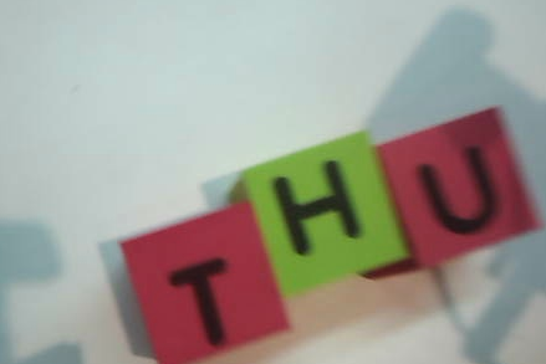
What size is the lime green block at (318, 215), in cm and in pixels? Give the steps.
Real size ~ 4.9 cm
Endpoints: (297, 151), (339, 278)
Size in the image = sqrt((339 - 297)**2 + (278 - 151)**2) = 134 px
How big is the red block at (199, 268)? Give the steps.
Real size ~ 4.8 cm
Endpoints: (184, 222), (226, 350)
Size in the image = sqrt((226 - 184)**2 + (350 - 222)**2) = 135 px
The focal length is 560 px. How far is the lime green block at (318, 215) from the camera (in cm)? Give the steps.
Distance from the camera = focal length * real size / size in the image = 560 * 4.9 / 134 = 20.5 cm
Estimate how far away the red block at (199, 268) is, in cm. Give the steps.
Distance from the camera = focal length * real size / size in the image = 560 * 4.8 / 135 = 19.9 cm
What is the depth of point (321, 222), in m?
0.21
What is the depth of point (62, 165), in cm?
24.7
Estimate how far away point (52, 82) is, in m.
0.25
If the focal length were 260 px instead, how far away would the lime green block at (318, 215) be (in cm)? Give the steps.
Distance from the camera = focal length * real size / size in the image = 260 * 4.9 / 134 = 9.5 cm
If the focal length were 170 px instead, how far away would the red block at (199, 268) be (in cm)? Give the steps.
Distance from the camera = focal length * real size / size in the image = 170 * 4.8 / 135 = 6.0 cm
